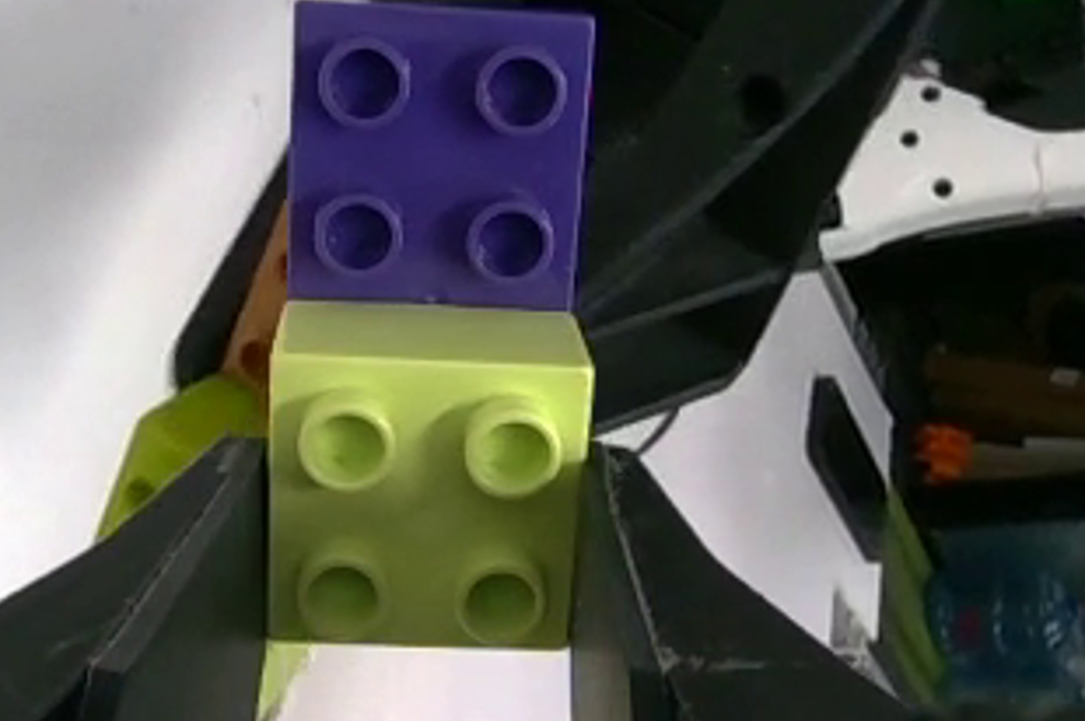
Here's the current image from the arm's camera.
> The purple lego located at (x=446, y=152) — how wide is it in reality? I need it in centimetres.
approx. 3.1 centimetres
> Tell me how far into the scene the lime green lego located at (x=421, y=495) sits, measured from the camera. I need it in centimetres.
approx. 13.6 centimetres
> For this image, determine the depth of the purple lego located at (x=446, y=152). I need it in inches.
approx. 5.7 inches
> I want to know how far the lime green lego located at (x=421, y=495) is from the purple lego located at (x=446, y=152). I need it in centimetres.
approx. 3.6 centimetres
